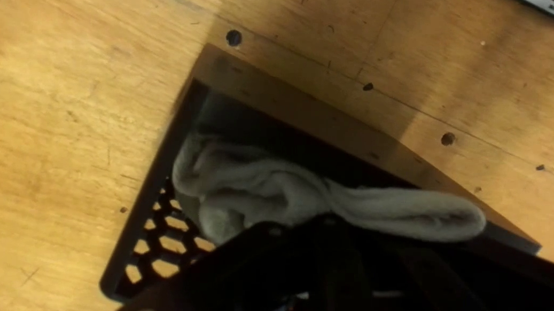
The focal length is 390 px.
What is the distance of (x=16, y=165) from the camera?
0.240m

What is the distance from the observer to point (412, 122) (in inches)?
10.46

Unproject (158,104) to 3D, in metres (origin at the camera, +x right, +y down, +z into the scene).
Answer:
(-0.073, -0.031, 0.239)

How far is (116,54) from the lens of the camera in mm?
226

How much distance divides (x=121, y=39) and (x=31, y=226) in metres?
0.140

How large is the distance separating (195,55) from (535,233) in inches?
11.25

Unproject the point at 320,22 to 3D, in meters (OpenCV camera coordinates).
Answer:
(0.026, -0.080, 0.235)

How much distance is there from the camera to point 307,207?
5.14 inches

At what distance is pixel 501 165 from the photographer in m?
0.286

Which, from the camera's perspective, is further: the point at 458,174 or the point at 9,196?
the point at 458,174

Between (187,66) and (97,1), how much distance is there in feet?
0.197

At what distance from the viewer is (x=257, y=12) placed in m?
0.229

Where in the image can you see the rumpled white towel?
(260, 187)

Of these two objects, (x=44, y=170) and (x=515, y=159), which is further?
(x=515, y=159)

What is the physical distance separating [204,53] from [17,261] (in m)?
0.192

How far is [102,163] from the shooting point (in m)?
0.247

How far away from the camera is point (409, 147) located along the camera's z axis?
272mm

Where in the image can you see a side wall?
[345, 134]

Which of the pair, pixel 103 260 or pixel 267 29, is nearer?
pixel 267 29
